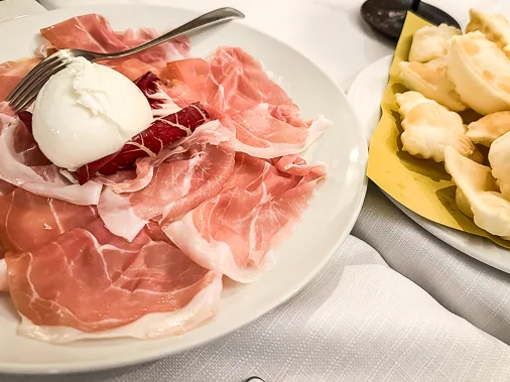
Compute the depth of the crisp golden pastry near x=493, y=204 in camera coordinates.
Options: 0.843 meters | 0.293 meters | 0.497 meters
0.497 meters

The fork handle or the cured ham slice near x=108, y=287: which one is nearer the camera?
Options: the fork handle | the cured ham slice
the cured ham slice

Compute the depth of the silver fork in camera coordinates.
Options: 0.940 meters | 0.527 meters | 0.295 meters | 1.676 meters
0.527 meters

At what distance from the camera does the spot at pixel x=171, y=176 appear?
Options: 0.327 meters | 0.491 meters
0.491 meters

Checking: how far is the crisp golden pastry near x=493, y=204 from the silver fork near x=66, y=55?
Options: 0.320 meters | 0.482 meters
0.320 meters

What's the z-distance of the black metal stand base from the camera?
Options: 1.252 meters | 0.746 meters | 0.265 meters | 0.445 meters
0.746 meters

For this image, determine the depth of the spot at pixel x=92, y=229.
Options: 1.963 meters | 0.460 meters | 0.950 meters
0.460 meters

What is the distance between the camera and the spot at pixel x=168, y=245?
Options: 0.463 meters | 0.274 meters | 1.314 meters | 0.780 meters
0.463 meters

